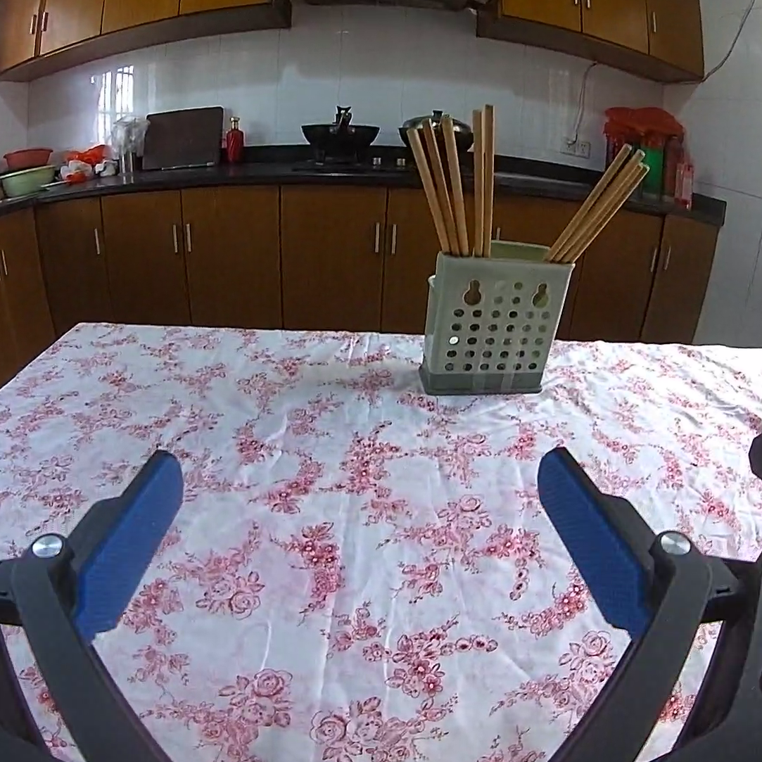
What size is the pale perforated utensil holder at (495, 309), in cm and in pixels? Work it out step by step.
True span ≈ 15.3 cm
Edges: (488, 393), (504, 242)
Apparent span = √((504 - 488)² + (393 - 242)²) = 152 px
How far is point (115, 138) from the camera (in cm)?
174.3
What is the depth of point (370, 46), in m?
1.690
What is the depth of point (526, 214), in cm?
146.1
